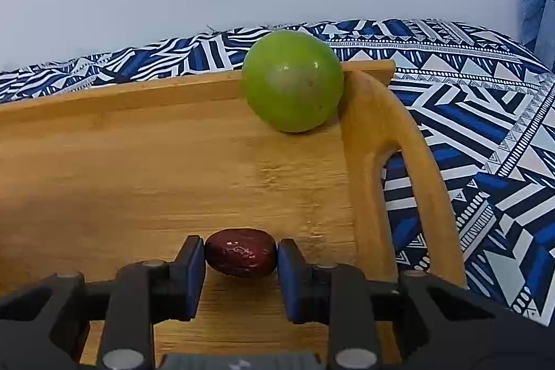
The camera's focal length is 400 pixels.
Is a small leftward camera yaw a good way to centre the wooden tray at [95, 180]?
(A) no (B) yes
(B) yes
If only the left half of the picture were blacked out, would the wooden tray at [95, 180] be mostly blacked out too?
(A) no (B) yes
(B) yes
